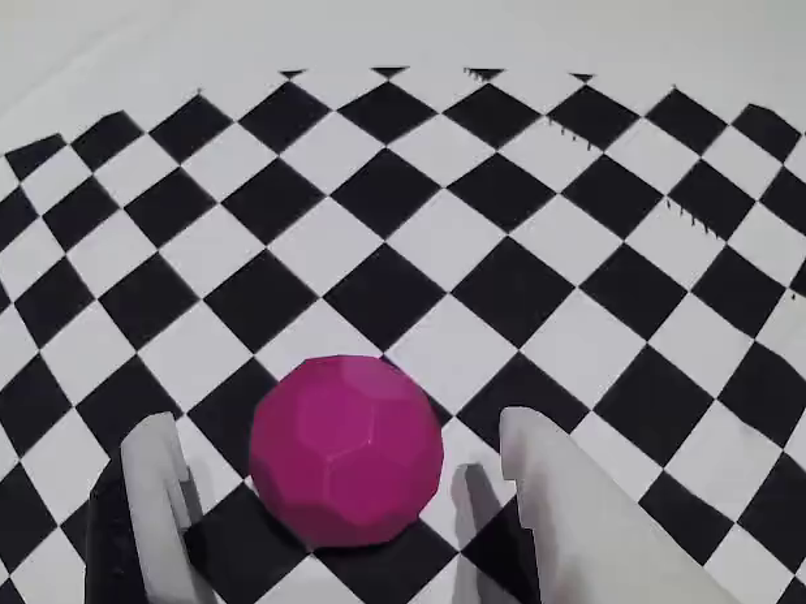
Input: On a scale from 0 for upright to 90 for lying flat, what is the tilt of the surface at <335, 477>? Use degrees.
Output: Approximately 56°
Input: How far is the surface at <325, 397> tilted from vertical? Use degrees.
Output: Approximately 78°
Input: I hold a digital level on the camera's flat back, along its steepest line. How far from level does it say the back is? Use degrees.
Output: Approximately 31°
